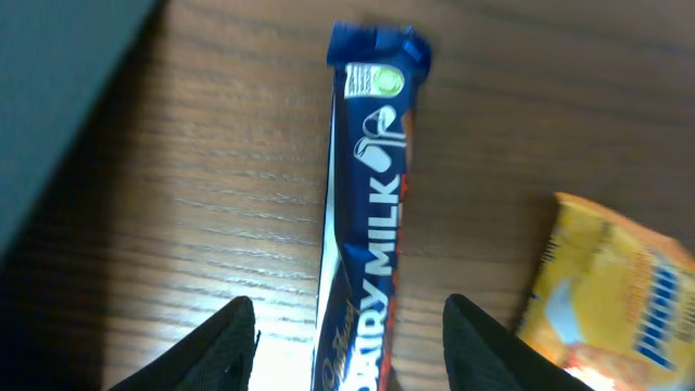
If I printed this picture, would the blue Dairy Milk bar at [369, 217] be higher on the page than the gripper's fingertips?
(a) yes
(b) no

a

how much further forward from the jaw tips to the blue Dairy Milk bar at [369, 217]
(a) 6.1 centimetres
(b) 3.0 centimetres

b

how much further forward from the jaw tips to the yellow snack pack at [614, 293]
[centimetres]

1.5 centimetres

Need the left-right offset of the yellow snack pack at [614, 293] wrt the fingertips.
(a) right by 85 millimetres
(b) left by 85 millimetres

a

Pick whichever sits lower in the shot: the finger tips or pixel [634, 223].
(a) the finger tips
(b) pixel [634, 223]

a

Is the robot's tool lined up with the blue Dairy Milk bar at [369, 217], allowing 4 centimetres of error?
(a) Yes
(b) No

a

